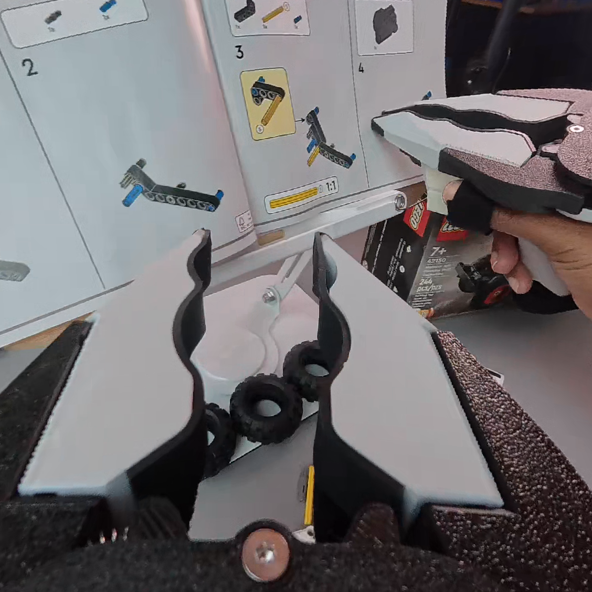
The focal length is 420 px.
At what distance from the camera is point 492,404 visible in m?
0.08

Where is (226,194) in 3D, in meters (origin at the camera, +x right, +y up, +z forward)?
(-0.038, 0.055, 0.221)

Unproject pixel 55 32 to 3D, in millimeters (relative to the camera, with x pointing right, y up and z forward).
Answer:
(-97, 107, 160)

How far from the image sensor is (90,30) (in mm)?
167

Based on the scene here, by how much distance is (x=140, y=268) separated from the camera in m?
0.20

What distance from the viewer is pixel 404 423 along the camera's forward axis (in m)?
0.07

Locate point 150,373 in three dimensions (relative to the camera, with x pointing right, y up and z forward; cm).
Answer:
(-2.9, -1.5, 8.1)

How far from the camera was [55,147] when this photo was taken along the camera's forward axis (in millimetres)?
167

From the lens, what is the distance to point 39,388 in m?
0.08

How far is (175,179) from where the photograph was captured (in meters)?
0.20

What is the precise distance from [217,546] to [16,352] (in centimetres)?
39.5

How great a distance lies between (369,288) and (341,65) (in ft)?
0.66

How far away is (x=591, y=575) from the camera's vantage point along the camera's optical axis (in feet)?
0.19

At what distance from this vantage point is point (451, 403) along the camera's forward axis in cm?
8.0

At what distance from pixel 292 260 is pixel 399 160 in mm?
124
